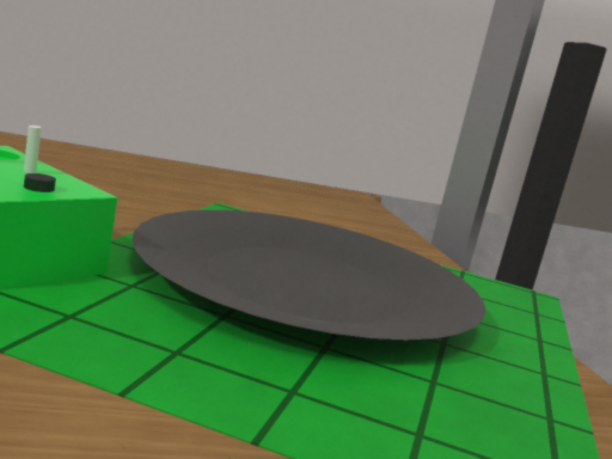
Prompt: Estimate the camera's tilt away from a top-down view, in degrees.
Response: 76

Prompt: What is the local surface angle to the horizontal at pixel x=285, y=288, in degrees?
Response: 0

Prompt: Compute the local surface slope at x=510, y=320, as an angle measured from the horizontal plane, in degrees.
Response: 0

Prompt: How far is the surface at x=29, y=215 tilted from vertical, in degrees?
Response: 0

